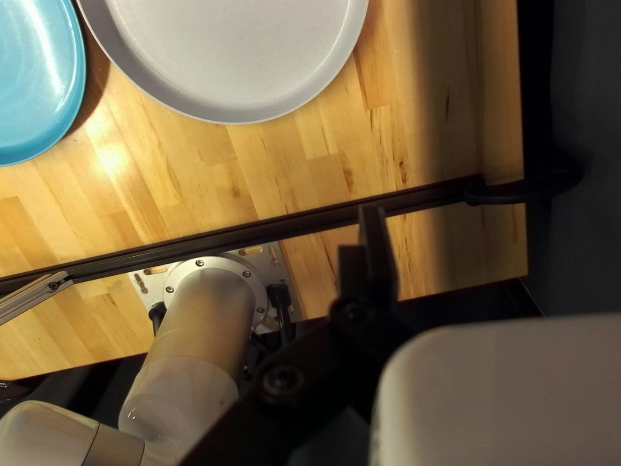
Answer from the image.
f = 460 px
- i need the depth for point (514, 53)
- Somewhere near 43 cm.
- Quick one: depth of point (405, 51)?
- That's 43 cm.
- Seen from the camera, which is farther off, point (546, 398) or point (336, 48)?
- Point (336, 48) is farther.
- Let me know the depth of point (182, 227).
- It's 53 cm away.
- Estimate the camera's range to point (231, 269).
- The depth is 54 cm.
